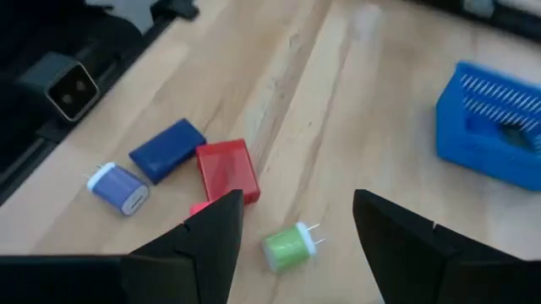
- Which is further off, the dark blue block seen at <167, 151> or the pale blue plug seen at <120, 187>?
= dark blue block
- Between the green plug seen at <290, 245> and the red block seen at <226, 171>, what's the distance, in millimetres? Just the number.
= 78
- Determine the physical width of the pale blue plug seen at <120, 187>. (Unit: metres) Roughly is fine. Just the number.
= 0.03
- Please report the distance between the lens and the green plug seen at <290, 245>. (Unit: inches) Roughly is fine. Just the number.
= 8
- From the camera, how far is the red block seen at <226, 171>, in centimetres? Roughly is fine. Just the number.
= 23
